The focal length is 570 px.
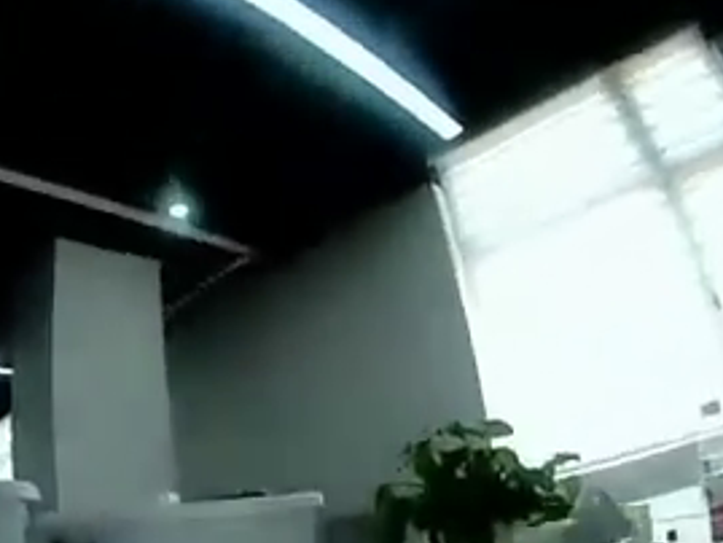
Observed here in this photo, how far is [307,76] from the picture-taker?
266.7cm

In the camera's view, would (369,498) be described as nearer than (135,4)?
No

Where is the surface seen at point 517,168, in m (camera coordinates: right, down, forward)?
(0.820, -0.543, 2.860)

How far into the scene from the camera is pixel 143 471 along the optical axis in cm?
266.5

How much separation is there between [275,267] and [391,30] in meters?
1.844

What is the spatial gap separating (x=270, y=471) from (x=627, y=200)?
2.560 m

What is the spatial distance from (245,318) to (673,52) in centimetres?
314.2

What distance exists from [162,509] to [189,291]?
368.9 cm

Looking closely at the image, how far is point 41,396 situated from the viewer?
8.319 feet

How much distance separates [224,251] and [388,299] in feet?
4.297

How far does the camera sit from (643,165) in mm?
2419

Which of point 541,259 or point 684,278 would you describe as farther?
point 541,259

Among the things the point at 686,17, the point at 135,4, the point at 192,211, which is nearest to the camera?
the point at 135,4

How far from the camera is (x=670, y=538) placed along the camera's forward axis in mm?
873

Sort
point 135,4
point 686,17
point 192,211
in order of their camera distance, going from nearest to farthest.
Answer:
point 135,4 < point 686,17 < point 192,211

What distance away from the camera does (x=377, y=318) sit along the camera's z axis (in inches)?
123.81

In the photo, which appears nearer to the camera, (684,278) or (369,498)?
(684,278)

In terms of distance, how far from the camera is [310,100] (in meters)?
2.812

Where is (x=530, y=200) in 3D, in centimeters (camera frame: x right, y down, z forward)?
(85.9, -36.5, 276.7)

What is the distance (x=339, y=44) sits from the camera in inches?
80.85

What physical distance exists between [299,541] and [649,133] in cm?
245.5

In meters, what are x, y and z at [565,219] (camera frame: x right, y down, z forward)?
(0.994, -0.264, 2.625)

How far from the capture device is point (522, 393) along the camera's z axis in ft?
8.321
